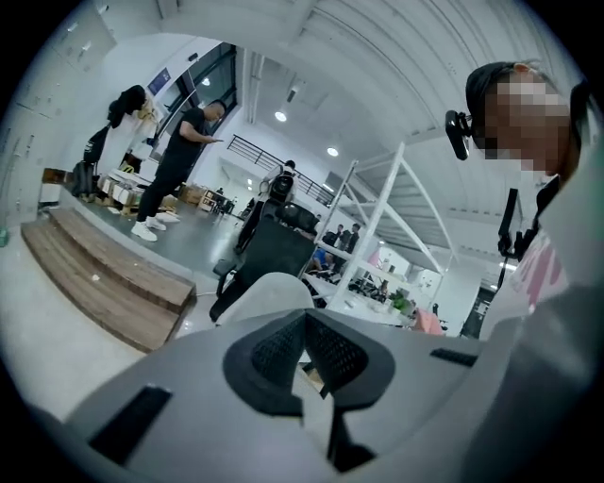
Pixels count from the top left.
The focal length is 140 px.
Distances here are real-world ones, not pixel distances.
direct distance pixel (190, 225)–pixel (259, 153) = 5.33 m
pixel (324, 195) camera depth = 7.09 m
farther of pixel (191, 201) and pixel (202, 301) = Pixel (191, 201)
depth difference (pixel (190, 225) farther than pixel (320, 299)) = 0.95 m
